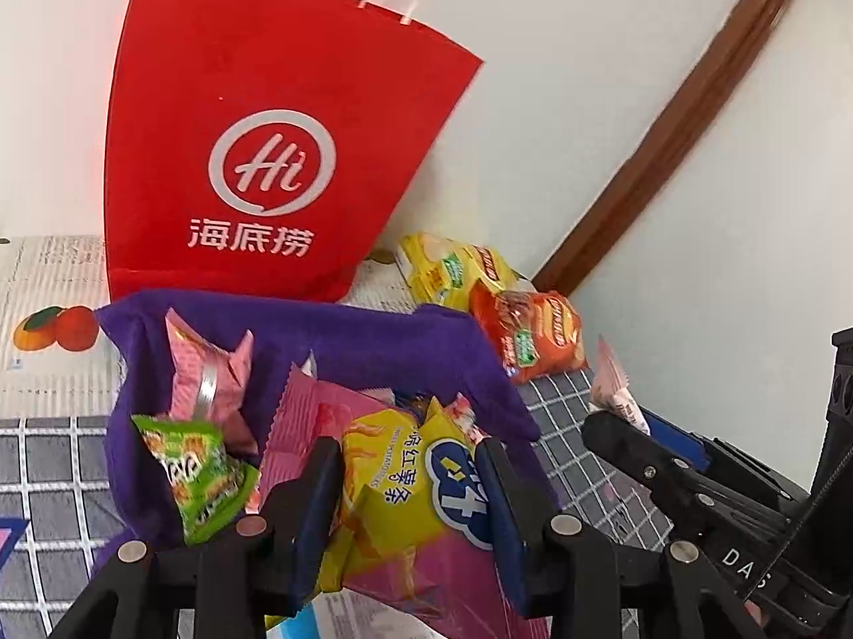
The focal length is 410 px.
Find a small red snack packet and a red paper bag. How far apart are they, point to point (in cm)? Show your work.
Small red snack packet: pixel (533, 330), depth ≈ 46.0 cm
Red paper bag: pixel (275, 115), depth ≈ 20.7 cm
Difference across the image ≈ 25.7 cm
Depth difference = 46.0 − 20.7 = 25.3 cm
Straight-line distance = √(difference across the image² + depth difference²) = √(25.7² + 25.3²) = 36.1 cm
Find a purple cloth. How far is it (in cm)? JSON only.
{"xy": [438, 352], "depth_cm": 41.0}
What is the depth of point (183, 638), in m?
0.17
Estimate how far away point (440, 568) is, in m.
0.09
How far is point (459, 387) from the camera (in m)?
0.40
